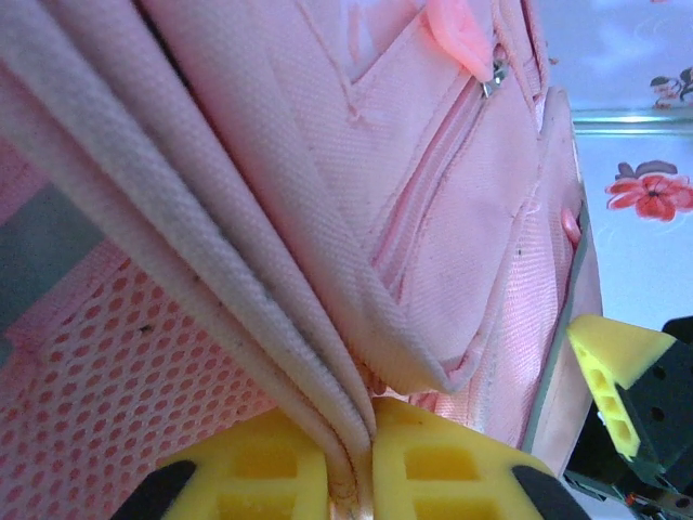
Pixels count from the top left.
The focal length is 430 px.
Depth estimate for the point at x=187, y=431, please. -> Approx. 95 mm.
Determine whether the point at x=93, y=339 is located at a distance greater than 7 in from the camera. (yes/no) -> No.
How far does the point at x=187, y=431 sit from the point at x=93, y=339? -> Approx. 30 mm.
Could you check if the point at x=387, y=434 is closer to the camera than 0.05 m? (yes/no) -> No.
